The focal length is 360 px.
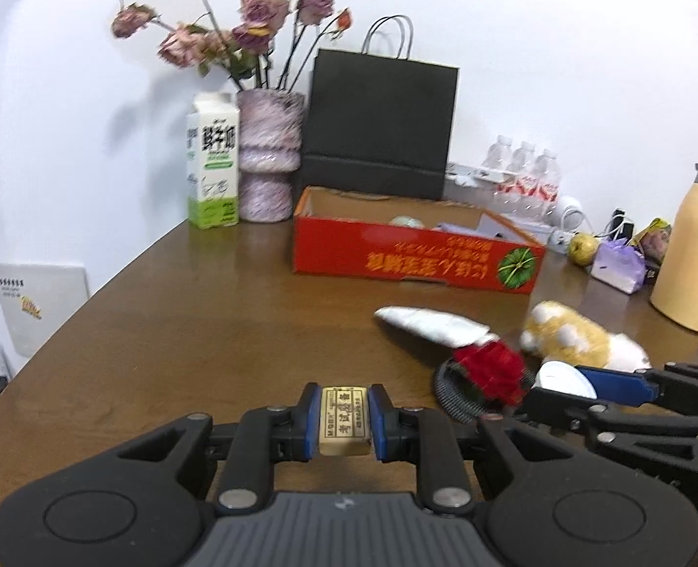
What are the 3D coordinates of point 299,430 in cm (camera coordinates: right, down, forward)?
(-1.4, 4.1, 9.4)

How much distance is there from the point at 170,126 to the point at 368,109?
0.42 m

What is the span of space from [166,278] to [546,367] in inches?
15.37

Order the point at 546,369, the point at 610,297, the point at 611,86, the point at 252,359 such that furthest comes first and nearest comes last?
the point at 611,86, the point at 610,297, the point at 252,359, the point at 546,369

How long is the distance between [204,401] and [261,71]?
1.733 feet

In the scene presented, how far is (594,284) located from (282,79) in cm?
65.9

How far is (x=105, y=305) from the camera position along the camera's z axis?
1.036 feet

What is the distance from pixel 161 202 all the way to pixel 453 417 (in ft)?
2.44

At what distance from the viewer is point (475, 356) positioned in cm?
23.7

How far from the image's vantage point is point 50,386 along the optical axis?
0.645 ft

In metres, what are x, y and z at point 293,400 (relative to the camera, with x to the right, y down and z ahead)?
(-0.037, 0.078, 0.234)

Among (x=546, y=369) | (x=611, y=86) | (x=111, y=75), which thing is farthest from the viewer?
(x=611, y=86)

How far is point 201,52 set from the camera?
1.501ft

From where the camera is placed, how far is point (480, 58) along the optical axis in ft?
2.08

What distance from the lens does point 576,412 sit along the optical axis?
0.14m

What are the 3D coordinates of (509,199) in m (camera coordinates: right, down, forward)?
(0.341, -0.183, 0.711)

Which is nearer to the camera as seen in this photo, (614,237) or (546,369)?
(546,369)

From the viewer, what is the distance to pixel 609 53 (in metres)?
0.61

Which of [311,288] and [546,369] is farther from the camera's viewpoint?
[311,288]

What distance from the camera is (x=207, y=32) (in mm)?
493

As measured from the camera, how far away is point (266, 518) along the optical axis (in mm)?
51

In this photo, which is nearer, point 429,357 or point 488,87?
point 429,357

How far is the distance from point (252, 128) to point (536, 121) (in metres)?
0.61
